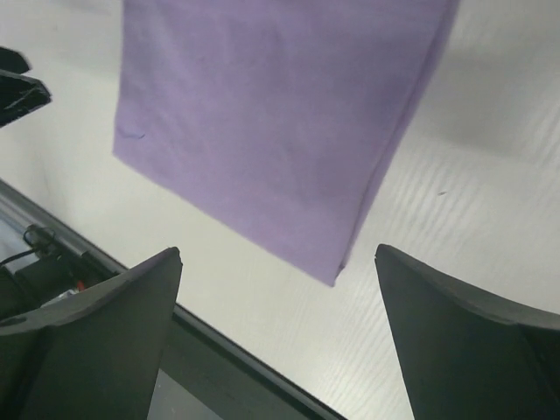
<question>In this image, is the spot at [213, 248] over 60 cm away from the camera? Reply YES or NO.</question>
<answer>NO</answer>
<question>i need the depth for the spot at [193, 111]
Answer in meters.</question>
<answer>0.281 m</answer>
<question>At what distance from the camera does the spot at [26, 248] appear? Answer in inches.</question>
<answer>24.8 in</answer>
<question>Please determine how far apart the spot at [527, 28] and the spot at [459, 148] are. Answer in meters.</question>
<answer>0.061 m</answer>
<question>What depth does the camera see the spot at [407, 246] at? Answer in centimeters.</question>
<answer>22.9 cm</answer>
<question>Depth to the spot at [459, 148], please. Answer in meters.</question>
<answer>0.190 m</answer>
